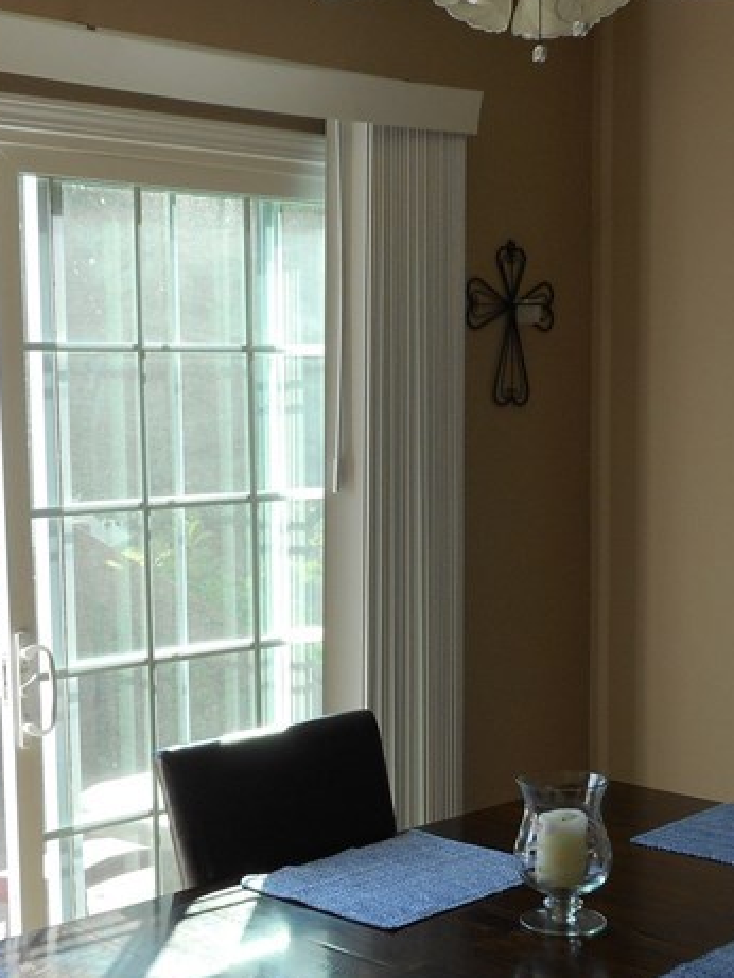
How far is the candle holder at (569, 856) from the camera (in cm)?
228.8
